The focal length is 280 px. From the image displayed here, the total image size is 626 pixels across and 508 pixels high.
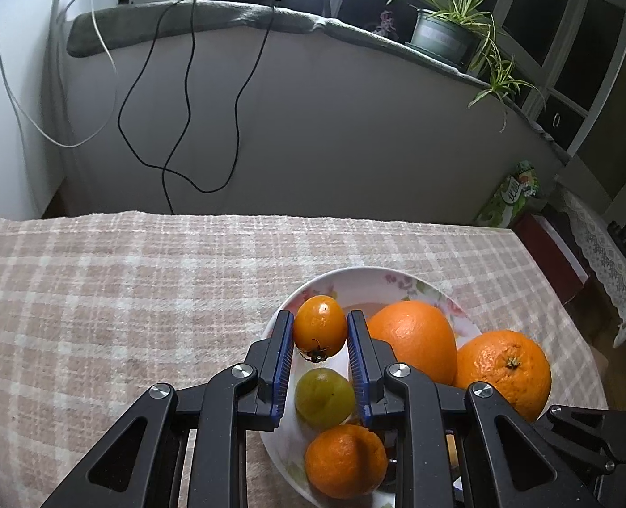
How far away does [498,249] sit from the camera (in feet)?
1.129

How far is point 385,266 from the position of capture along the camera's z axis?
0.846ft

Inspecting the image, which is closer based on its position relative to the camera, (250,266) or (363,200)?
(250,266)

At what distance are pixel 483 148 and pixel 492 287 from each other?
1.706 ft

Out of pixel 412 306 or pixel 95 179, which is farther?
pixel 95 179

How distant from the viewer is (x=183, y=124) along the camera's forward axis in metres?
0.383

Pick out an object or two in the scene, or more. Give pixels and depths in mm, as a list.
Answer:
- potted plant [447,27]: 381 mm
- worktop [103,308]: 153 mm
- small orange tomato-like fruit [319,326]: 108 mm

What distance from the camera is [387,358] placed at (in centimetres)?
8.6

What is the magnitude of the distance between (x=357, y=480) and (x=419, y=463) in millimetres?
67

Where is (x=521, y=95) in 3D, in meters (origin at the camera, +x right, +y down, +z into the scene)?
(1.472, -1.123, 1.282)

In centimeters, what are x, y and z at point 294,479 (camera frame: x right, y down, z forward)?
(-0.9, 10.7, 9.8)

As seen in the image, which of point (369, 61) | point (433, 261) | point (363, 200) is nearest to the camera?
point (433, 261)

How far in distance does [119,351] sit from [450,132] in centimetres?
70.1

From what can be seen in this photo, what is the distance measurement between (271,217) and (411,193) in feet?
1.716

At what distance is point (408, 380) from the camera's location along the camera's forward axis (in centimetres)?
7.3

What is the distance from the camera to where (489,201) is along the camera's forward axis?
78.6cm

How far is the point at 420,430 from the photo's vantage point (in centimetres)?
5.4

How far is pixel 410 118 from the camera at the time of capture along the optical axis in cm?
49.9
